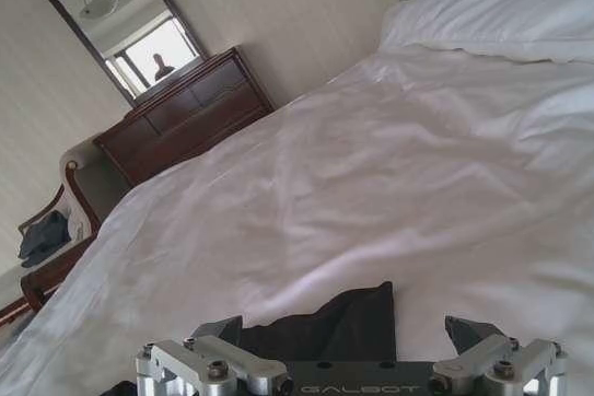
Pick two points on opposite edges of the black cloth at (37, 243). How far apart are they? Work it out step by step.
Actual size ≈ 41.7 cm
Edge pixels: (18, 257), (67, 221)
Size in pixels = √((67 − 18)² + (257 − 221)²) = 61 px
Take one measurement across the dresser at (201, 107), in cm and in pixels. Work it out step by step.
Actual size ≈ 112.6 cm
Edge pixels: (112, 162), (252, 77)
Size in pixels = √((252 − 112)² + (162 − 77)²) = 164 px
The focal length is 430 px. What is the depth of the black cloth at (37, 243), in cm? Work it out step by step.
Distance from the camera = focal length × actual size / size in pixels = 430 × 41.7 / 61 = 294.0 cm
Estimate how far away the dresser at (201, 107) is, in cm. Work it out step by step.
Distance from the camera = focal length × actual size / size in pixels = 430 × 112.6 / 164 = 295.2 cm
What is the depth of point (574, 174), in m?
0.382
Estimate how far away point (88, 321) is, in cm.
69.5
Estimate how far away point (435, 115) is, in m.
0.671
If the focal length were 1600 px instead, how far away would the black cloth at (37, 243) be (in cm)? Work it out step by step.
Distance from the camera = focal length × actual size / size in pixels = 1600 × 41.7 / 61 = 1093.8 cm
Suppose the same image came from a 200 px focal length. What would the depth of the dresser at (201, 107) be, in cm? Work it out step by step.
Distance from the camera = focal length × actual size / size in pixels = 200 × 112.6 / 164 = 137.3 cm
